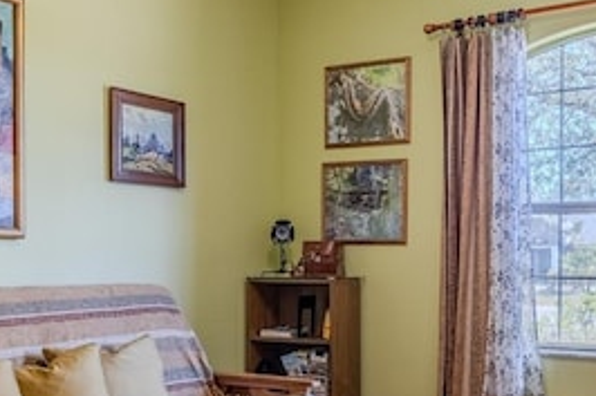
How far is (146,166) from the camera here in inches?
163

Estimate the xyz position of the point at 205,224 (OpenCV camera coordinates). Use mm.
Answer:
(-472, 156, 4443)

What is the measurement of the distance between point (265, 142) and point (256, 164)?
0.16 metres

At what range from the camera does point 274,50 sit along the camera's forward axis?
495 centimetres

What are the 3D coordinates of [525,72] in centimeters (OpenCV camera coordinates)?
(112, -62, 388)

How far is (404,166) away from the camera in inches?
171

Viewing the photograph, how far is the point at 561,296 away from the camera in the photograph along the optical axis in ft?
12.4

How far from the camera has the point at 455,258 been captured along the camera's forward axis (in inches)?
156

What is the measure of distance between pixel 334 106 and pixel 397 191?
66cm

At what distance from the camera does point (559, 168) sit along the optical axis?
12.7ft

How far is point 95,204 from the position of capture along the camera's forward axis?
3937 mm

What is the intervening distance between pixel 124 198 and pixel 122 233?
0.57 ft

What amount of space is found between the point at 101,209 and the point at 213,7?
1.33m

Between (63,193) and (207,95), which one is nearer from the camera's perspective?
(63,193)

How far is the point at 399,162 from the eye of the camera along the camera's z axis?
14.3 ft

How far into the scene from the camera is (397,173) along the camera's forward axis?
4361mm

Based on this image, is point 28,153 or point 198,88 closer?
point 28,153

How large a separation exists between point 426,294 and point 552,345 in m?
0.75

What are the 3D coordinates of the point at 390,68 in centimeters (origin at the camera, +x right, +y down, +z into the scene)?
(52, -70, 445)

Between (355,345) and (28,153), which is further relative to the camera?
(355,345)

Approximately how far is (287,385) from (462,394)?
2.99 feet
